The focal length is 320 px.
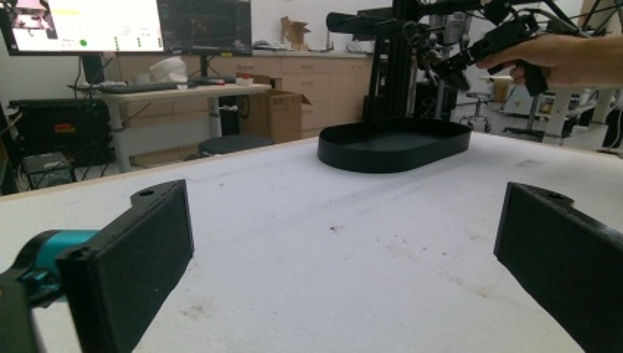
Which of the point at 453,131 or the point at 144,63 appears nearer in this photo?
the point at 453,131

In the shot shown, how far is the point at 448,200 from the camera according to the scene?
1.092 ft

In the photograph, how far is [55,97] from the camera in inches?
94.57

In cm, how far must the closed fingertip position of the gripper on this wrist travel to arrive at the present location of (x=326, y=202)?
21.4

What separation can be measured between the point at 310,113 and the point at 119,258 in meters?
3.092

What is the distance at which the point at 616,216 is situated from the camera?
0.302 metres

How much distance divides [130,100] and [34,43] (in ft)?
1.407

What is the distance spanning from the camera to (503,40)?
429 millimetres

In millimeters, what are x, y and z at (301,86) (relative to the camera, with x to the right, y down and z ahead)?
(-90, -836, 2945)

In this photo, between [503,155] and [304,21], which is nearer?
[503,155]

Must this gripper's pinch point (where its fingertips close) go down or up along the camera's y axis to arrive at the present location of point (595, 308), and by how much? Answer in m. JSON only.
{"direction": "down", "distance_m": 0.018}

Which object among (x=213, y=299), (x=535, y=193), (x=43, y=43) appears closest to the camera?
(x=535, y=193)

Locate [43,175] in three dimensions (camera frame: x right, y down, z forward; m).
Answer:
(-1.132, -0.004, 1.334)

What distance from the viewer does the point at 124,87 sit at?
4.593 ft

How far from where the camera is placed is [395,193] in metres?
0.351

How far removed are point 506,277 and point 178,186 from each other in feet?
0.725

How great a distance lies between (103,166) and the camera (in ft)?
7.304

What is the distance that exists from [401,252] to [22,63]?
3052mm

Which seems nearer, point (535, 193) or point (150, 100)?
point (535, 193)

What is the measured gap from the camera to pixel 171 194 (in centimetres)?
8.3

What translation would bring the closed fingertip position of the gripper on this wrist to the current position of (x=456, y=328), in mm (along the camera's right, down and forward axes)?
(70, 76, 60)

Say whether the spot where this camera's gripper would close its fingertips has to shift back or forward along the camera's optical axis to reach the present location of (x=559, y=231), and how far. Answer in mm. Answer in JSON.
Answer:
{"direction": "back", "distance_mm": 43}

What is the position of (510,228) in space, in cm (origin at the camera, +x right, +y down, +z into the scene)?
(5.5, 1.4, 8.8)

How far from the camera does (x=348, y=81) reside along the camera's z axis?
331.4 centimetres

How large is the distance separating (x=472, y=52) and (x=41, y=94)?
297.2cm

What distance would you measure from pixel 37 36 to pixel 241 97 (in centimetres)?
138.6

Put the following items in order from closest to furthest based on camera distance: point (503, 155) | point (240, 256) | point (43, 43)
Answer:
point (240, 256), point (503, 155), point (43, 43)
